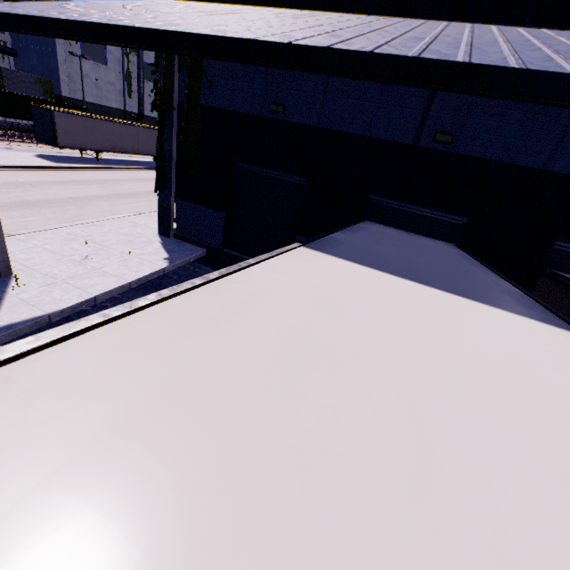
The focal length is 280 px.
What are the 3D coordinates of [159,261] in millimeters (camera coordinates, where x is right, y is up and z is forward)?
(-4466, 842, 10172)

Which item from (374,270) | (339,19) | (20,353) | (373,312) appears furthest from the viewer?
(339,19)

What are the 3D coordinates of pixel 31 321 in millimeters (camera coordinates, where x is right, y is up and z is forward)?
(-5557, -791, 6250)

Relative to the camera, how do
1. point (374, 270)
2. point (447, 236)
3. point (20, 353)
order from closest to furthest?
point (20, 353) < point (374, 270) < point (447, 236)

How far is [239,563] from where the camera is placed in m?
0.50

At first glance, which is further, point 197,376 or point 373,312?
point 373,312

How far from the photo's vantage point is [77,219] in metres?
13.0

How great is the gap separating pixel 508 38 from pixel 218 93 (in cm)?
827

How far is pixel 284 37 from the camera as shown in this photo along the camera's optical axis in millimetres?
3514

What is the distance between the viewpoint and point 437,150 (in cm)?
791

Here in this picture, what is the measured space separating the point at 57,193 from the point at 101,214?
4167mm

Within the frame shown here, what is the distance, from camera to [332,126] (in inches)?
343

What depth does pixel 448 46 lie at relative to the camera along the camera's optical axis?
3.45 meters

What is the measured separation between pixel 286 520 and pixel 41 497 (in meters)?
0.46

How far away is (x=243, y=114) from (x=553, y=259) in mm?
10321

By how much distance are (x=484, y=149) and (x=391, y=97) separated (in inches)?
113

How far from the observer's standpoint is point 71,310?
7051mm

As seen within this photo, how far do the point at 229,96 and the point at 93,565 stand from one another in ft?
37.7

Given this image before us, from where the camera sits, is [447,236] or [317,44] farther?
[447,236]

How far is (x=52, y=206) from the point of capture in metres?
13.9

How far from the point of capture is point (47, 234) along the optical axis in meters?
10.3

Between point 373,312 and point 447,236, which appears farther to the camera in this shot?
point 447,236

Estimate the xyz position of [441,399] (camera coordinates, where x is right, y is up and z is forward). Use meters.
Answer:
(0.60, -0.44, 1.09)
